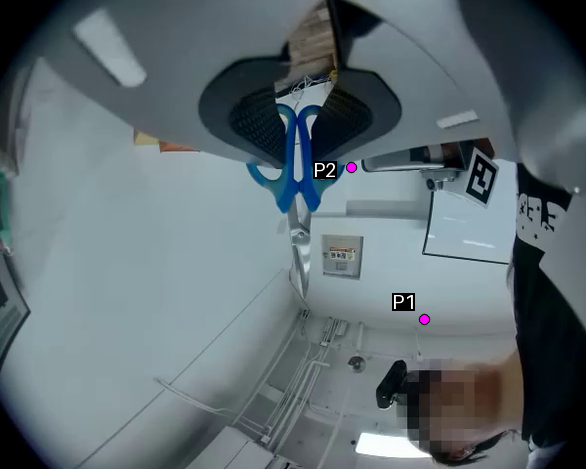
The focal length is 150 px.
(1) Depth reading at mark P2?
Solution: 1.35 meters
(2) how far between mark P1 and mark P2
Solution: 2.13 meters
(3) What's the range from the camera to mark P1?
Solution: 1.35 meters
